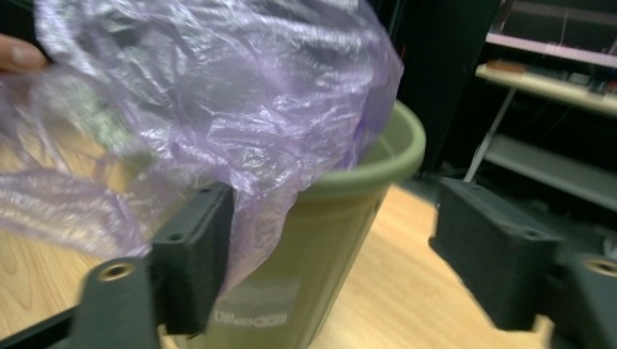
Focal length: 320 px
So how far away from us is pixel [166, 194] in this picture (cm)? 10.9 centimetres from the camera.
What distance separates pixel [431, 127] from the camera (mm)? 1821 millimetres, roughly.
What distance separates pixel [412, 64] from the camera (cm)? 190.6 centimetres, roughly.
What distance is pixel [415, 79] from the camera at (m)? Somewhere near 1.898 metres.
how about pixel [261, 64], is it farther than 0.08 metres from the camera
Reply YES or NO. YES
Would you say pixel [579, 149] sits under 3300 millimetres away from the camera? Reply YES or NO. YES
